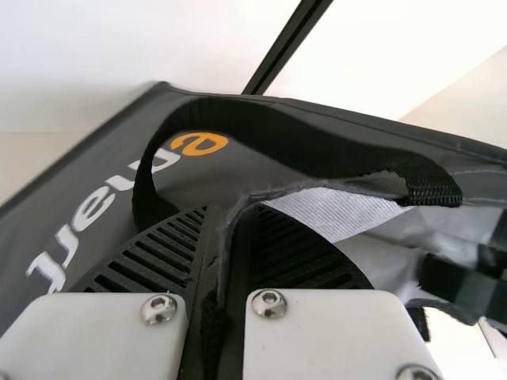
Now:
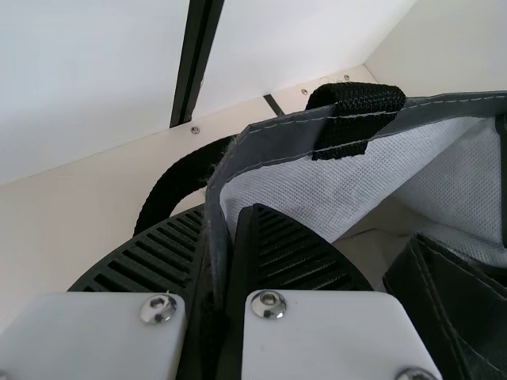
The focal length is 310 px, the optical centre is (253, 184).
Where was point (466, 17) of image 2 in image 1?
[476, 114]
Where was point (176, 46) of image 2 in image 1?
[255, 65]
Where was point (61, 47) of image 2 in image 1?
[183, 39]
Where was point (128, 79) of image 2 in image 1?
[211, 78]
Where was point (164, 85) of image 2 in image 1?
[232, 92]
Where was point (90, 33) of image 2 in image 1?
[206, 36]
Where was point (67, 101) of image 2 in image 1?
[163, 79]
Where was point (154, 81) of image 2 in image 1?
[227, 86]
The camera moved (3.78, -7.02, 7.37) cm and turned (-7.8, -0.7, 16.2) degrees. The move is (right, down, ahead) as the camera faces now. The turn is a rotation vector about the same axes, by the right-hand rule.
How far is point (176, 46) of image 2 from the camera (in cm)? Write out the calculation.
In image 1: (255, 65)
Lens distortion: small
With the camera's turn undone = (255, 65) rotated by (7.8, 0.7, -16.2) degrees = (217, 18)
Disparity in x = 217 - 176 = 41 px
Pixels from centre = 217 - 253 = -36 px
Depth = (focal length × move right - pixels from centre × move ahead) / disparity = (310 × 3.78 - (-36) × 7.37) / 41 = (1171.8 - (-265.32)) / 41 = 1437.12 / 41 = 35.1 cm
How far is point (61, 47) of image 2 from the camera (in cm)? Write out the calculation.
In image 1: (183, 39)
Lens distortion: small
With the camera's turn undone = (183, 39) rotated by (7.8, 0.7, -16.2) degrees = (136, 12)
Disparity in x = 136 - 61 = 75 px
Pixels from centre = 136 - 253 = -117 px
Depth = (focal length × move right - pixels from centre × move ahead) / disparity = (310 × 3.78 - (-117) × 7.37) / 75 = (1171.8 - (-862.29)) / 75 = 2034.09 / 75 = 27.1 cm
